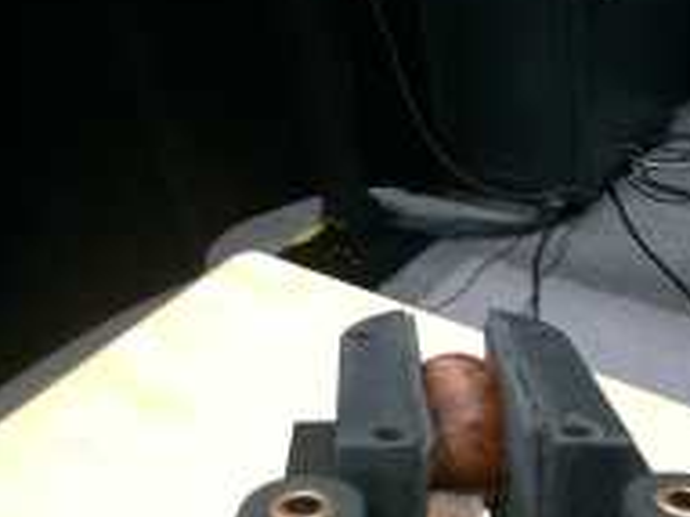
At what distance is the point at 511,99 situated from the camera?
5.573 feet

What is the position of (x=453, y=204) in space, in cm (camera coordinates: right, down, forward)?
(26.3, -12.8, 190.0)

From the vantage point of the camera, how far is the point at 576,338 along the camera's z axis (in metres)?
1.51

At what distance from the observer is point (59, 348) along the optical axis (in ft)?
5.32

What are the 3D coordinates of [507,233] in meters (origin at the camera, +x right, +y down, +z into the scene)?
(0.385, -0.058, 1.852)

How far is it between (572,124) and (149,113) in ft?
2.86

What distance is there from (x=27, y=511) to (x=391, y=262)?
4.467 ft

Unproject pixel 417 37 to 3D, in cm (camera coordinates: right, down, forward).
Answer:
(15.2, -45.4, 166.1)

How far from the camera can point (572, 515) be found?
0.07m

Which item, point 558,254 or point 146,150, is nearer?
point 146,150

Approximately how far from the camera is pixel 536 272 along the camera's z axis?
171.3 cm

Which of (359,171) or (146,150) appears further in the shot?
(359,171)

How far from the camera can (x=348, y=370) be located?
0.09 meters

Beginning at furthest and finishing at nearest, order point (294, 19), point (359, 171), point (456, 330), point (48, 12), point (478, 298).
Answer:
point (359, 171), point (478, 298), point (294, 19), point (48, 12), point (456, 330)

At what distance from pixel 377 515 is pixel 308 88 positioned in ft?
5.30

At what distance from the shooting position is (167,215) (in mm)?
1711

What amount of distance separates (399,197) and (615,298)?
23.23 inches

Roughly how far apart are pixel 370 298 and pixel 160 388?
18.6cm

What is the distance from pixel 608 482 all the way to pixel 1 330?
5.311 feet

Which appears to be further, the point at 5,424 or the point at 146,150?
the point at 146,150

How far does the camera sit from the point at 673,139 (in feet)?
6.73

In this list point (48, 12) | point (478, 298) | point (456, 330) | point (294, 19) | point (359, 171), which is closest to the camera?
point (456, 330)

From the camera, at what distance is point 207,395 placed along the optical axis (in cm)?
60.4
